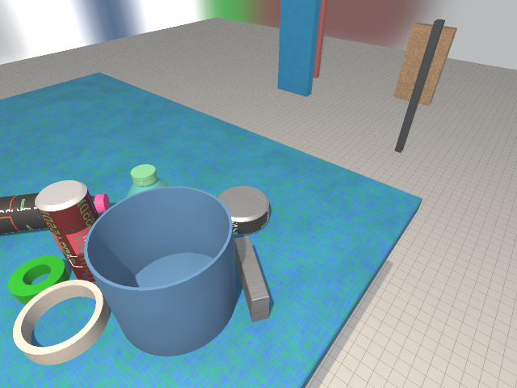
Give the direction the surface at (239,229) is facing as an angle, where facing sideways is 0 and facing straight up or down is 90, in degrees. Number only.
0
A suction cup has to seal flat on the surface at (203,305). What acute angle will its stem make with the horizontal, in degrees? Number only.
0
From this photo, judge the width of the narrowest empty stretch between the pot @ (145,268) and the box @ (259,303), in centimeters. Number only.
0.8
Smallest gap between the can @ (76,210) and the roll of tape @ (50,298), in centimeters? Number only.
0.9
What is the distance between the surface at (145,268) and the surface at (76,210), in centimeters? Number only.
12.4
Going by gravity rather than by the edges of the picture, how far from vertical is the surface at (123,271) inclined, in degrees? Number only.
0
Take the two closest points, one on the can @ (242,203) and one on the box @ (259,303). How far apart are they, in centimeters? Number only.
4.2
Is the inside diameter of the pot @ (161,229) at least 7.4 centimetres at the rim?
Yes.
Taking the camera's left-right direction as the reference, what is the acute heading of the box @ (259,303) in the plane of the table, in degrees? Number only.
75
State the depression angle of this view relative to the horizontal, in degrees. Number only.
39
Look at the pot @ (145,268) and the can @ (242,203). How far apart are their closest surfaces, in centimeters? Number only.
5.1
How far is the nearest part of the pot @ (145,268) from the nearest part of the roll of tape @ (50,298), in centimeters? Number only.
1.2
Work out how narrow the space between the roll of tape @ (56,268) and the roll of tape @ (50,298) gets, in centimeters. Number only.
0.5
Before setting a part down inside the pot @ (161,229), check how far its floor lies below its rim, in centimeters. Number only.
11.5
